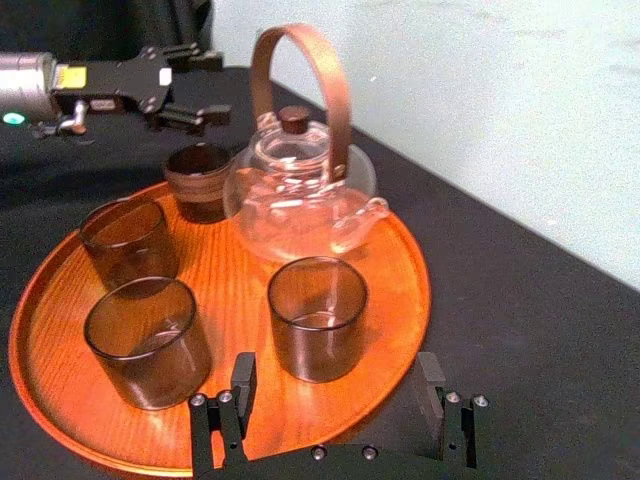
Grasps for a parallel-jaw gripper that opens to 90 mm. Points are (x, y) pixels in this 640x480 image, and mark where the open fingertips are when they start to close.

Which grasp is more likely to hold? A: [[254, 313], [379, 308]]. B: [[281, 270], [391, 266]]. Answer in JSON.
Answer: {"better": "A", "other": "slips"}

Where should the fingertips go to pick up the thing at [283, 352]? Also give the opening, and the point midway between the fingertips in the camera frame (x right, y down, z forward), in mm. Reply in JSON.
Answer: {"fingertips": [[255, 316], [379, 314]], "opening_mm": 86, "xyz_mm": [-3, 48, 275]}

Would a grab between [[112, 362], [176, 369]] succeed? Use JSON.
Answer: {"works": false, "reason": "too_narrow"}

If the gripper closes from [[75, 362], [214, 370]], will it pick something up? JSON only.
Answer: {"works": true}

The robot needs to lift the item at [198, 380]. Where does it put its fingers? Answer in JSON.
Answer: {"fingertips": [[82, 376], [216, 313]]}

